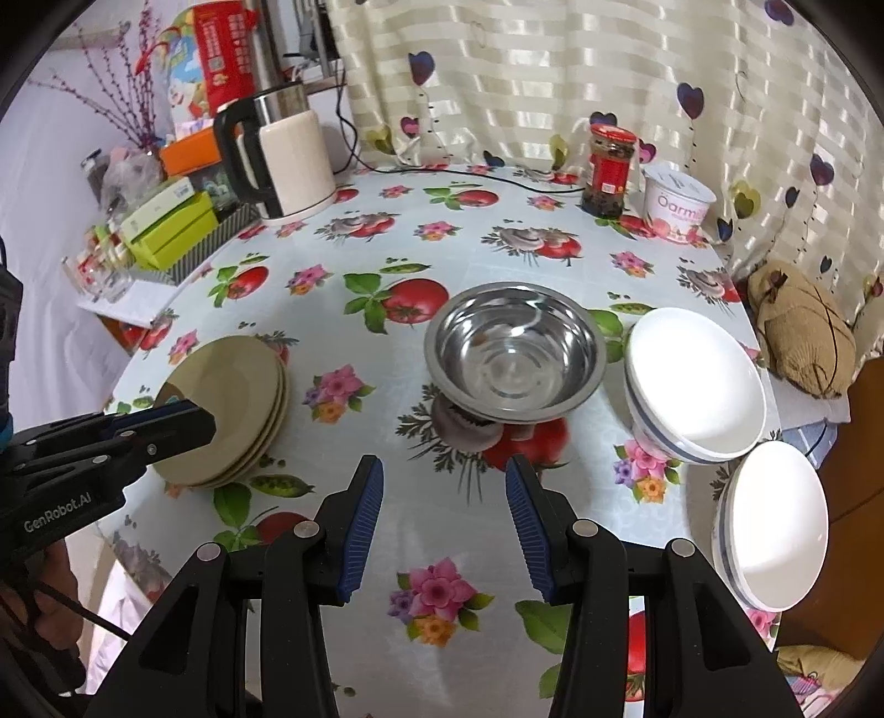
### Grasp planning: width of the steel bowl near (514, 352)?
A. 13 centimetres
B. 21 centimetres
A

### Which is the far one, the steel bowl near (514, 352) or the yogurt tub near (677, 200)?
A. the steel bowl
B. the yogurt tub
B

